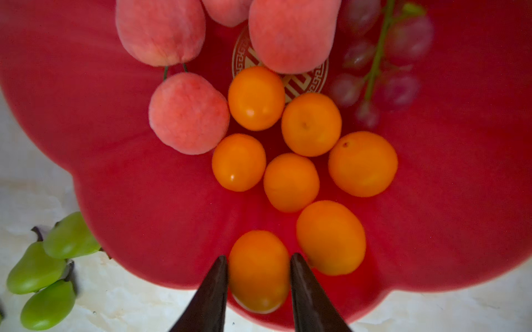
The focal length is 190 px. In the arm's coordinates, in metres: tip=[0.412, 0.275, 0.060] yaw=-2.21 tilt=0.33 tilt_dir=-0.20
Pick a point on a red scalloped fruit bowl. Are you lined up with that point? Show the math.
Red scalloped fruit bowl: pixel (86, 115)
Going straight down, the gripper lands at: (257, 264)
Error right in the picture ≈ -0.092 m
Error up in the picture ≈ 0.070 m
Picture right, in the arm's axes = (cos(yaw), sin(yaw)) = (cos(-2.21), sin(-2.21)) = (-0.597, -0.803)
Picture up, in the arm's axes = (-sin(yaw), cos(yaw)) = (0.803, -0.597)
Move = error right × picture right + error up × picture up = -0.092 × (-0.597, -0.803) + 0.070 × (0.803, -0.597) = (0.111, 0.032) m
New position = tip + move = (0.412, 0.275) + (0.111, 0.032) = (0.523, 0.307) m
Distance to move = √(0.111² + 0.032²) = 0.116 m
Lined up (within 0.02 m)? 0.116 ≥ 0.02, so no
